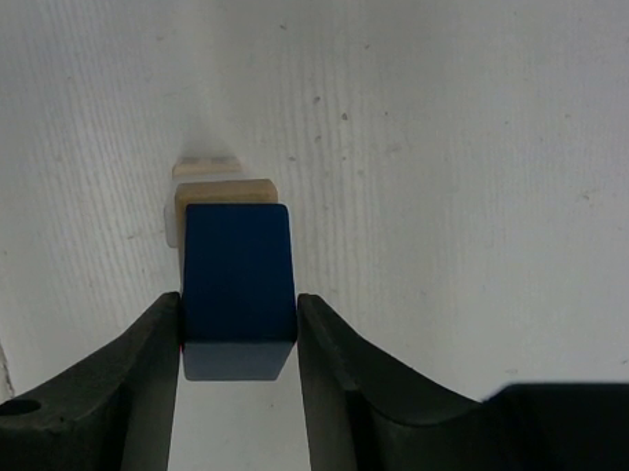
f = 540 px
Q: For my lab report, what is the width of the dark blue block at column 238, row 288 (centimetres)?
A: The true width of the dark blue block at column 238, row 288 is 2.9 cm.
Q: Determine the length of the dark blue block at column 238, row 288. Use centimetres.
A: In real life, the dark blue block at column 238, row 288 is about 5.1 cm long.
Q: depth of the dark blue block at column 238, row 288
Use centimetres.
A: The distance from the camera to the dark blue block at column 238, row 288 is 14.2 cm.
